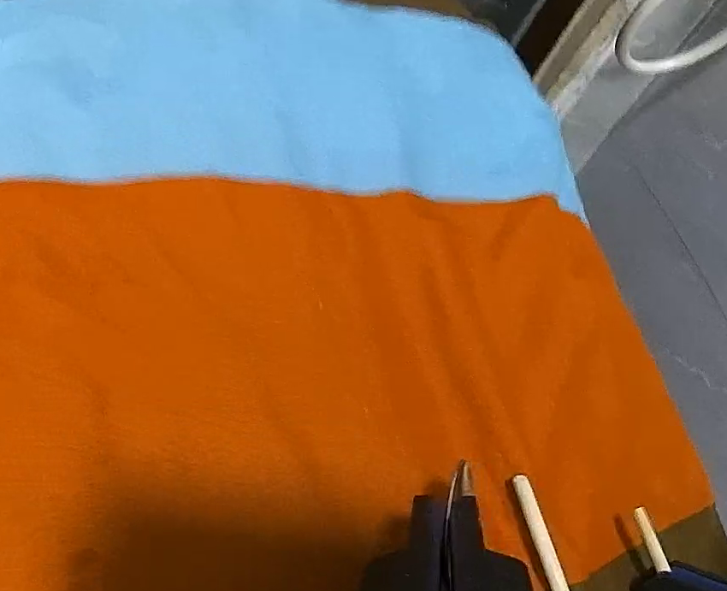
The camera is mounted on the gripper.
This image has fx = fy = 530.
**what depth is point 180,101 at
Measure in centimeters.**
19.7 centimeters

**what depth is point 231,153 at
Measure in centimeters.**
19.0 centimeters

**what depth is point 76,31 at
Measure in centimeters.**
20.1 centimeters

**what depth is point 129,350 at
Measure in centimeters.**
13.7 centimeters

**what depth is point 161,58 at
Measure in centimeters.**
20.6 centimeters

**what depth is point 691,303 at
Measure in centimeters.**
63.5 centimeters

